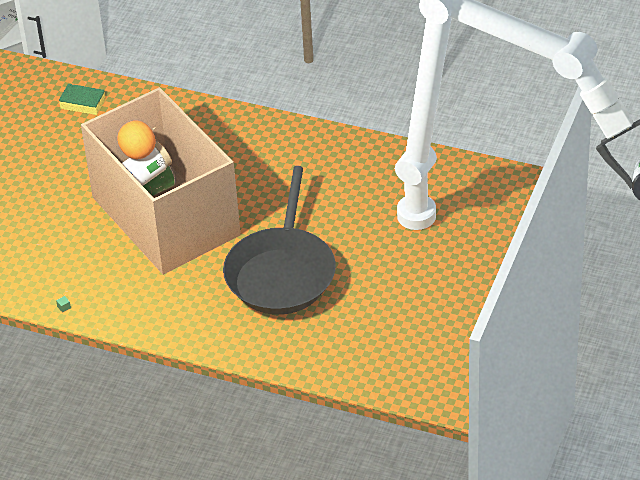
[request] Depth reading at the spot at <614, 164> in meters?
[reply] 4.4 m.
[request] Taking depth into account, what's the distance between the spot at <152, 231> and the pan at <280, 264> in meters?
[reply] 0.3 m.
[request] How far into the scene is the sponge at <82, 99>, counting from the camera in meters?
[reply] 5.1 m.
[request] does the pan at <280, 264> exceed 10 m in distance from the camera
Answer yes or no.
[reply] No.
